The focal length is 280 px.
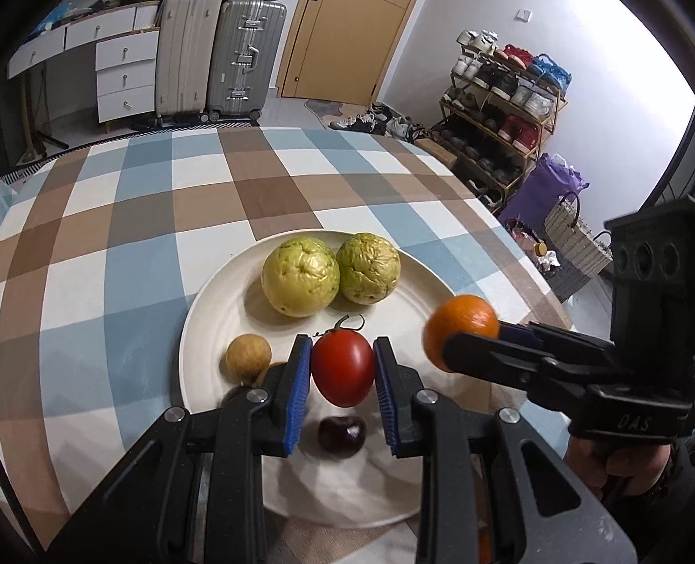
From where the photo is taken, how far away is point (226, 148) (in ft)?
1.087

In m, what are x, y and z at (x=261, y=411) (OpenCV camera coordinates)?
(-0.026, 0.040, 0.076)

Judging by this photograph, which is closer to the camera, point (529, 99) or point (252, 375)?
point (252, 375)

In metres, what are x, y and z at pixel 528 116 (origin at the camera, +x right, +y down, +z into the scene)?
(1.075, -0.961, 1.141)

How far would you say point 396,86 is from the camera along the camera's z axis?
7.674 feet

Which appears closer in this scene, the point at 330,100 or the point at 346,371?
the point at 346,371

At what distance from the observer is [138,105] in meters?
0.964

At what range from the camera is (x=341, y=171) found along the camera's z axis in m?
0.374

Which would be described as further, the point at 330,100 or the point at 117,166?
the point at 330,100

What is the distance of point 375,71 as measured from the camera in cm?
222.9

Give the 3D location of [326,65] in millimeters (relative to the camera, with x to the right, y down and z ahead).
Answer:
(-186, -2022, 1992)

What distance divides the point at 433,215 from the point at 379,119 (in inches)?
86.35

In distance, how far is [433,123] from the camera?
213.0cm

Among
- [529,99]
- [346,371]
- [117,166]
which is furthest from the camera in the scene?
[529,99]

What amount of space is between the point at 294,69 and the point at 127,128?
1565mm

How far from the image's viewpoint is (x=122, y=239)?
195 millimetres

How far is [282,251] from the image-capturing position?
0.179 m

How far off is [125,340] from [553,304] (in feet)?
1.765

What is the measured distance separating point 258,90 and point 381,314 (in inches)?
63.56

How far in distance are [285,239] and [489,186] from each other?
1779 mm

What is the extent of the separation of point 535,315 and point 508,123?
158.5 centimetres

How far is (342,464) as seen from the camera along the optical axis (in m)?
0.151

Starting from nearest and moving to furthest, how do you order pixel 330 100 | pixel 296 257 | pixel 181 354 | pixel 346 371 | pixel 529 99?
pixel 346 371 → pixel 181 354 → pixel 296 257 → pixel 529 99 → pixel 330 100
